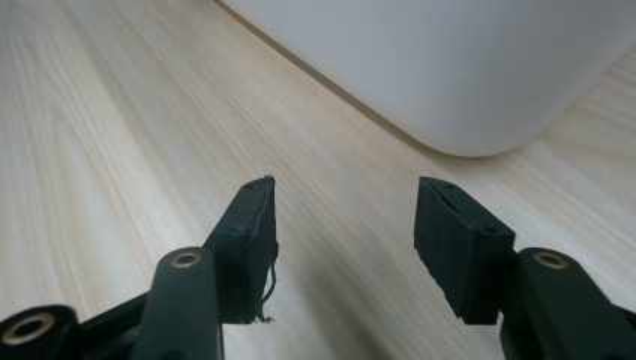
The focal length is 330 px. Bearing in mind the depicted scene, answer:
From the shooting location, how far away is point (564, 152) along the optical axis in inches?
5.36

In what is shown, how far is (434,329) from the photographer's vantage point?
10.9 cm

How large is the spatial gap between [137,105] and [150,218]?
7.5 centimetres

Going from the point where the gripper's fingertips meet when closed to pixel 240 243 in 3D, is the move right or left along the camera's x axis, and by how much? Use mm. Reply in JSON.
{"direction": "left", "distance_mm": 24}

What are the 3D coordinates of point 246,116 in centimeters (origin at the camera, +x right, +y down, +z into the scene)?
(-3.6, -3.3, 16.8)

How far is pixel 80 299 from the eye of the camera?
0.426 feet

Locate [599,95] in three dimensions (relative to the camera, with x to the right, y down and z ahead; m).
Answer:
(0.129, -0.039, 0.148)

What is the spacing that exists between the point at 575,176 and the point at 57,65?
29.6 cm

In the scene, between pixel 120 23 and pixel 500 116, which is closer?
pixel 500 116

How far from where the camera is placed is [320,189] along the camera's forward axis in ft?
0.46

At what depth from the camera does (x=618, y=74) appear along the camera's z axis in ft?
0.50

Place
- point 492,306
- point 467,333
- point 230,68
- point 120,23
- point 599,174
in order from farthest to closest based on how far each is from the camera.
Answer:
point 120,23 → point 230,68 → point 599,174 → point 467,333 → point 492,306

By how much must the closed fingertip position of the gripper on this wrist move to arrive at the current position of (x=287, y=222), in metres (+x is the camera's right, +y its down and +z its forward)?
(-0.021, 0.011, 0.023)

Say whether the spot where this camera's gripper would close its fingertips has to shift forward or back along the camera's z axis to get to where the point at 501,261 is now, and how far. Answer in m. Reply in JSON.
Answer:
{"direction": "back", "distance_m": 0.047}

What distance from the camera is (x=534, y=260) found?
0.06 meters

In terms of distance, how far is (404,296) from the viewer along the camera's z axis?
0.379 ft

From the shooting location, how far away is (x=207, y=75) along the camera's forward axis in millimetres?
188

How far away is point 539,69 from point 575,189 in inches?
2.52

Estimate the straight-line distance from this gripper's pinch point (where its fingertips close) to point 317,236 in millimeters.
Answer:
26

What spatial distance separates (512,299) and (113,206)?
0.523 feet

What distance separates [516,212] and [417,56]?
0.07 m

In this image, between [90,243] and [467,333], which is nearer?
[467,333]

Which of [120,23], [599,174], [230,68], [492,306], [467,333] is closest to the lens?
[492,306]

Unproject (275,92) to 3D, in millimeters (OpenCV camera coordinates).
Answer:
(-23, -47, 174)

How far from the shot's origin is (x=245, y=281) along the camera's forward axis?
6.9 centimetres

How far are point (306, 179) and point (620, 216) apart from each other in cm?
12.0

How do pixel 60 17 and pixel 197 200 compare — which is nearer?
pixel 197 200
